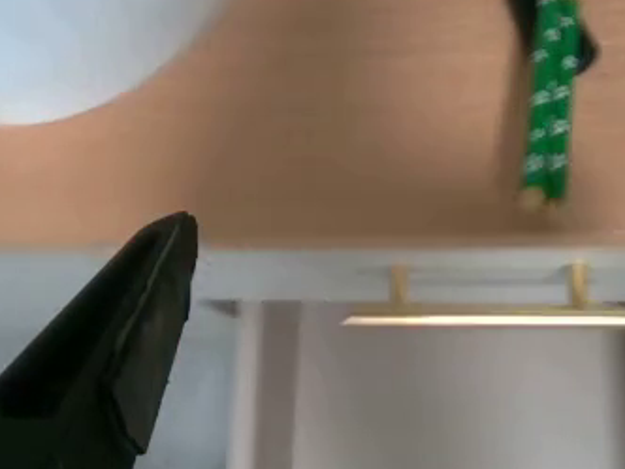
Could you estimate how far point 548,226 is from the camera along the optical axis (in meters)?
0.20

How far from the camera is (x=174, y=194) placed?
23.3 centimetres

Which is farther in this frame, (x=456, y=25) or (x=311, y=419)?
(x=311, y=419)

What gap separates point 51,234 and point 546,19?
7.72 inches

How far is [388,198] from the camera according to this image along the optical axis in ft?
0.71

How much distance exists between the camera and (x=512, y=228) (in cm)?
20.5

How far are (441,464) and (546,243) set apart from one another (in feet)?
1.39

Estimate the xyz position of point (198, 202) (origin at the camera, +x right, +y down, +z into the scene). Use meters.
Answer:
(-0.041, -0.011, 0.230)

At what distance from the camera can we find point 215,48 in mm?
248

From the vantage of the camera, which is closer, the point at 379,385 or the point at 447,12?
the point at 447,12

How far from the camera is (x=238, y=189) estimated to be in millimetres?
230

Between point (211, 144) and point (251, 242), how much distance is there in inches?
1.66

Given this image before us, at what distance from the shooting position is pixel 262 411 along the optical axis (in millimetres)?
488

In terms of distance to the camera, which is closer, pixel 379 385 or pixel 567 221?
pixel 567 221

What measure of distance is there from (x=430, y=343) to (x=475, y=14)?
40.1cm

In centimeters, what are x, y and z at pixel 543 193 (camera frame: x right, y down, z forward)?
(7.9, -1.4, 20.3)

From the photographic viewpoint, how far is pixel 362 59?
23.7 centimetres

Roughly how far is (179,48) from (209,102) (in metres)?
0.03

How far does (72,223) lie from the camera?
237mm

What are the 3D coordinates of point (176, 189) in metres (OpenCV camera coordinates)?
(-0.049, -0.016, 0.233)

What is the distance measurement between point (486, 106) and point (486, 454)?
43.4cm
